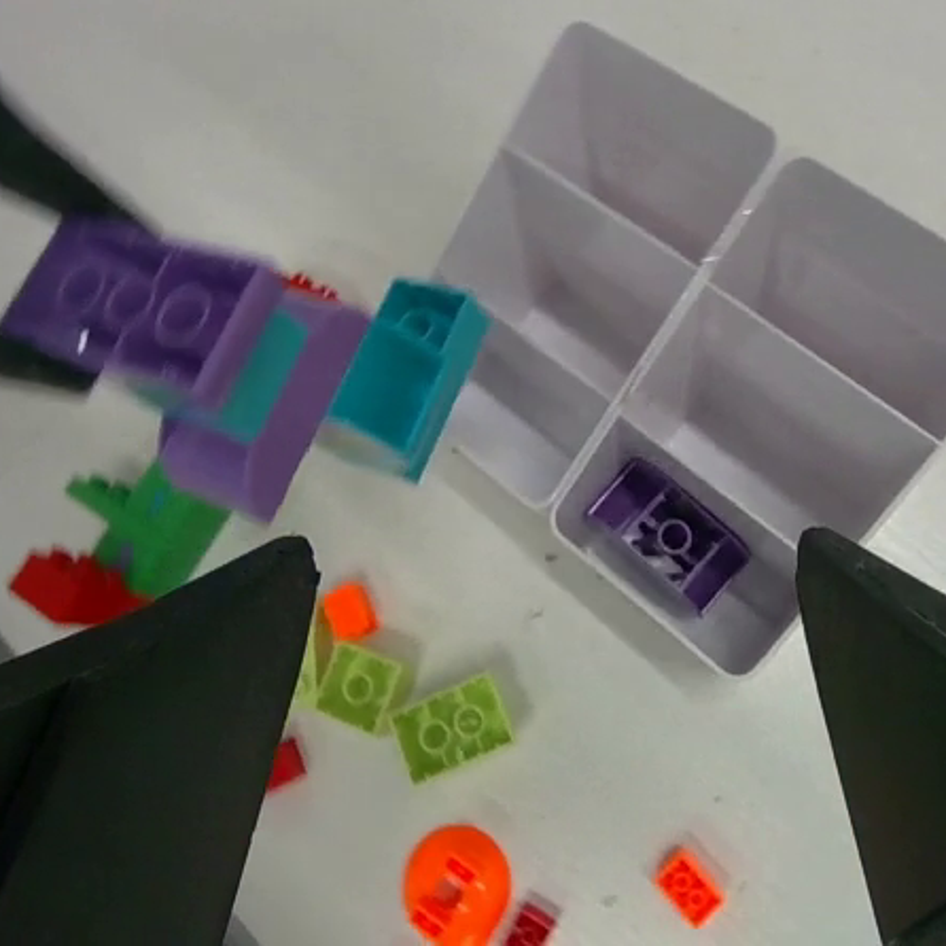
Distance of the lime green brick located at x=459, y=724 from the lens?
Approx. 0.351 m
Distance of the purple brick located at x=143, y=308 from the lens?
Approx. 0.184 m
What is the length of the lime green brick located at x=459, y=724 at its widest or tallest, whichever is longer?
Approx. 0.045 m
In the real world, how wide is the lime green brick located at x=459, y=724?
Approx. 0.030 m
